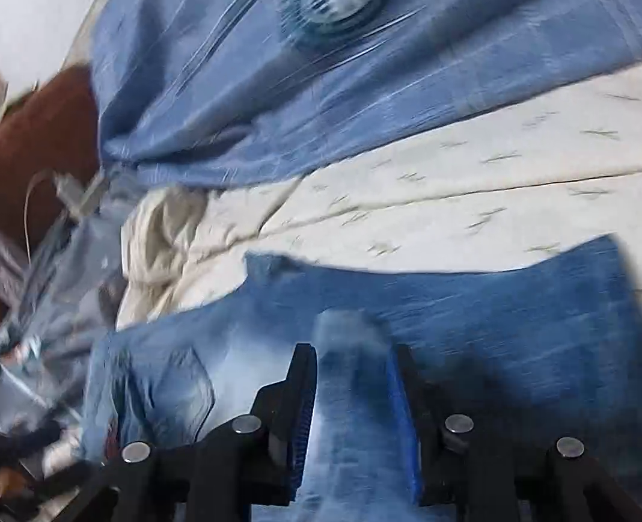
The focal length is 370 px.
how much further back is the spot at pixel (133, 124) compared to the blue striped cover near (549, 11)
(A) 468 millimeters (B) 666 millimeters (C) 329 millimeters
(C) 329 millimeters
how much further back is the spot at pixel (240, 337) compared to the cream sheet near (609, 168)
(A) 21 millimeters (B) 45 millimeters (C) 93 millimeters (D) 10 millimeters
(C) 93 millimeters
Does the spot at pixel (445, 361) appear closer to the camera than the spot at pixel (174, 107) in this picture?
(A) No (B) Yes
(B) Yes
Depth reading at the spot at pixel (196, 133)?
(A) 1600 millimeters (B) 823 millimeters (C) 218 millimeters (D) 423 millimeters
(D) 423 millimeters
